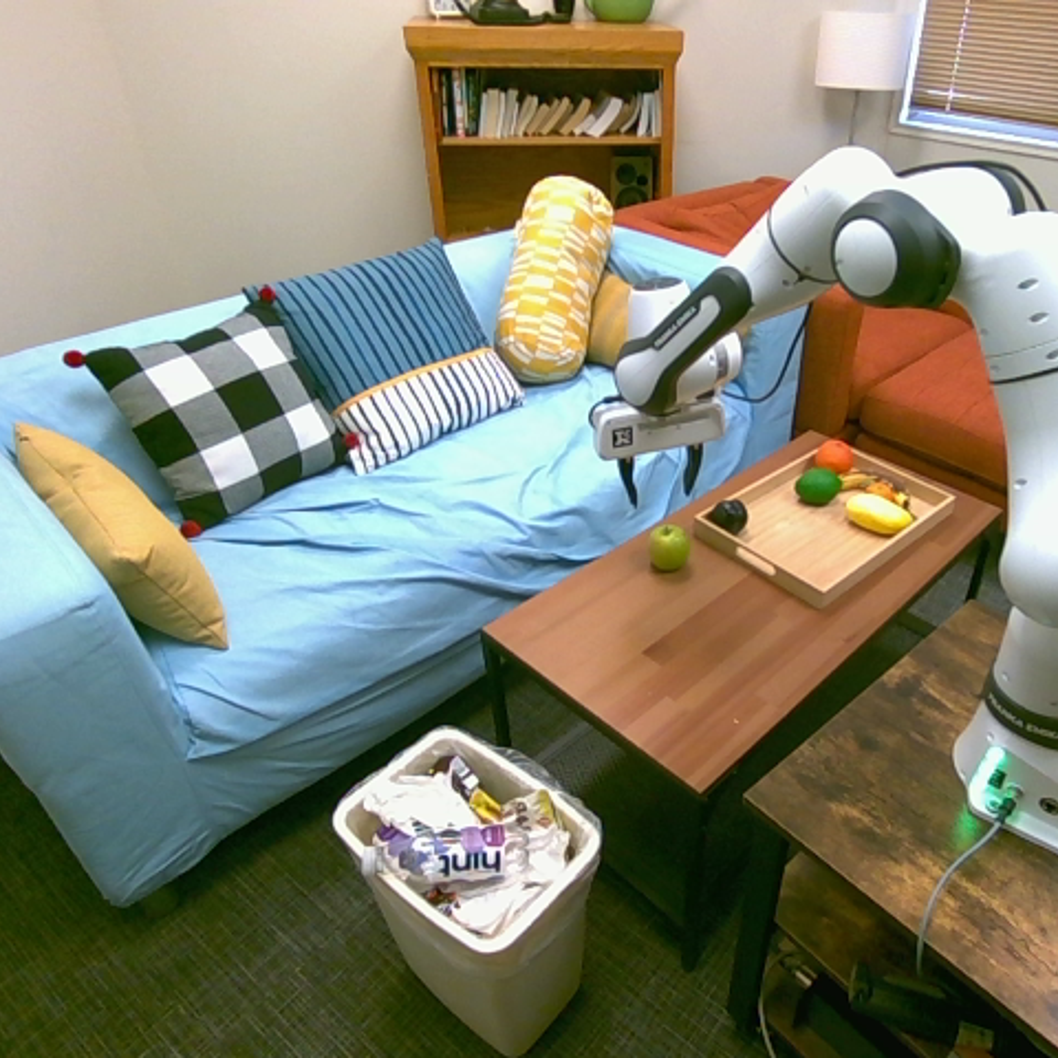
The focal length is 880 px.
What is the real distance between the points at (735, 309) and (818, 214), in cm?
13.7
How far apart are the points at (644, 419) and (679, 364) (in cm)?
23.4
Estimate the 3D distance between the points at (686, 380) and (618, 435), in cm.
20.4
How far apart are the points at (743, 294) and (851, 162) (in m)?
0.172
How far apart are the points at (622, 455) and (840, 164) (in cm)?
55.1
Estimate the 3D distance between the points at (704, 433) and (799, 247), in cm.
43.9
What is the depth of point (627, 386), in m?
1.104
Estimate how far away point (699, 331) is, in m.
1.006
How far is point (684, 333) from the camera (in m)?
1.021
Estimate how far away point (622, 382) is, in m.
1.108
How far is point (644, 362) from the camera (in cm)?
107.5
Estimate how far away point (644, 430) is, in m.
1.282
